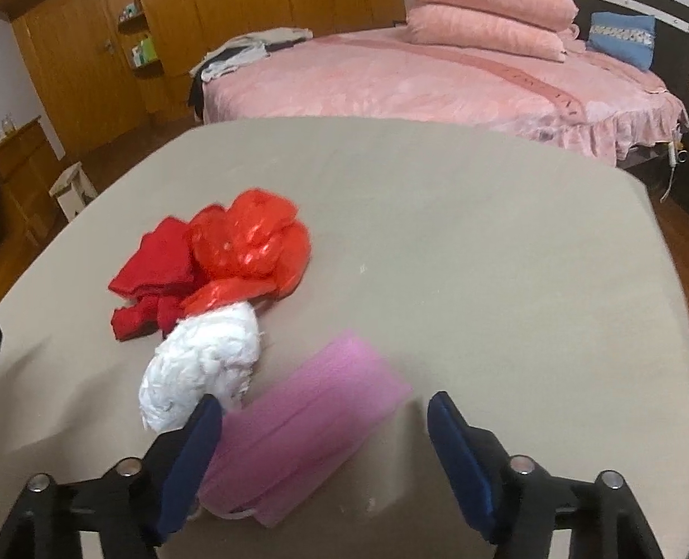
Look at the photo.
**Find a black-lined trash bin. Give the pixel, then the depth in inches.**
I can't spot any black-lined trash bin.

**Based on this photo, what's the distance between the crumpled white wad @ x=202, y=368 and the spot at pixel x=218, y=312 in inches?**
1in

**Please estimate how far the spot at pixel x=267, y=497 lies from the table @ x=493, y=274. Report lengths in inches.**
6in

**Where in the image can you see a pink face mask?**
x=303, y=439

